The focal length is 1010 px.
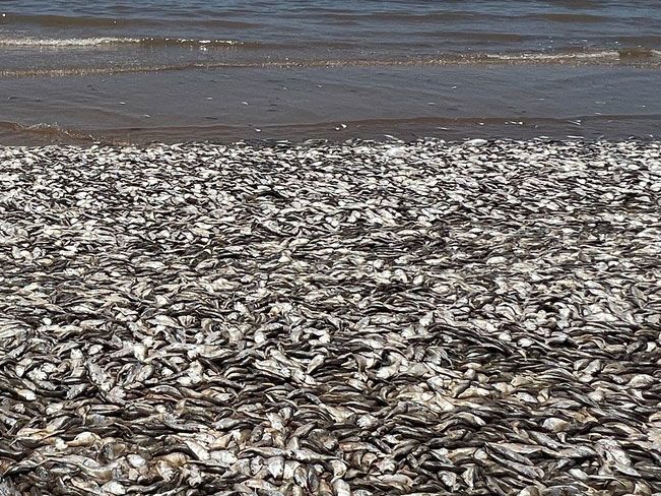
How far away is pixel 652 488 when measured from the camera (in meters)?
6.86

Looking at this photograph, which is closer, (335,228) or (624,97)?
(335,228)

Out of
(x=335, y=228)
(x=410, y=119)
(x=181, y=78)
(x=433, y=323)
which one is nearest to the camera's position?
(x=433, y=323)

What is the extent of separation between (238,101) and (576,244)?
447 inches

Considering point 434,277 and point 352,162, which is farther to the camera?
point 352,162

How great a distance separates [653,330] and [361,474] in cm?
396

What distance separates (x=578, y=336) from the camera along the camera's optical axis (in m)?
9.27

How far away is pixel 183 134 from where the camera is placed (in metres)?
18.3

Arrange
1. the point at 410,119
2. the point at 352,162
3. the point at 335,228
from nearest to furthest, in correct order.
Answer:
the point at 335,228 → the point at 352,162 → the point at 410,119

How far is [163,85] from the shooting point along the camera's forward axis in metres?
23.7

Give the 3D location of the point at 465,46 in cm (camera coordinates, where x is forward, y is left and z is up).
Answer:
(3283, -363, 586)

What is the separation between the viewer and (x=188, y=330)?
28.1 ft

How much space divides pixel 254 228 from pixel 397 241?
5.23 feet

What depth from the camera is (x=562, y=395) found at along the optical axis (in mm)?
8047

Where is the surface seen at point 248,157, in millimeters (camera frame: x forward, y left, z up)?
(16167, 1329, 1412)

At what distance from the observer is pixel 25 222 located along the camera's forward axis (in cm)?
1143

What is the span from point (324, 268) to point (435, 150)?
7.14 m

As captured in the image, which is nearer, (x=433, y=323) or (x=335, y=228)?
(x=433, y=323)

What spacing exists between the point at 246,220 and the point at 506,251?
289 cm

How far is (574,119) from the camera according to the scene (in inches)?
866

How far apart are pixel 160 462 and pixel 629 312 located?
16.9 ft

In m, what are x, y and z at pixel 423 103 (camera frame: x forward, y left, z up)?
(23.07, -1.76, 3.00)

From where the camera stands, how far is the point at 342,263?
35.6 feet
